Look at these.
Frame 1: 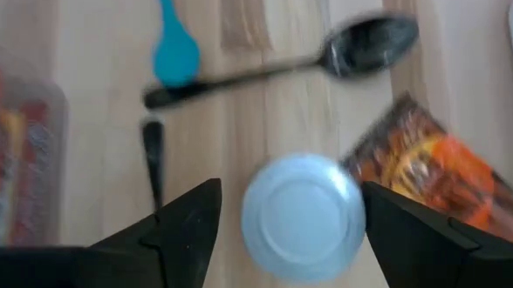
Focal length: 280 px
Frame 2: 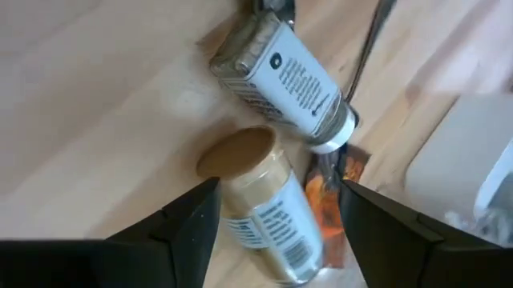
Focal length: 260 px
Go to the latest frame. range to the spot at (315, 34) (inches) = 8.5
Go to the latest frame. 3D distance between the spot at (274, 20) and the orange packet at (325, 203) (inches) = 6.8
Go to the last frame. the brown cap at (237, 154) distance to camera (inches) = 6.6
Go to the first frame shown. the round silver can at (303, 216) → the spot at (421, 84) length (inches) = 7.1
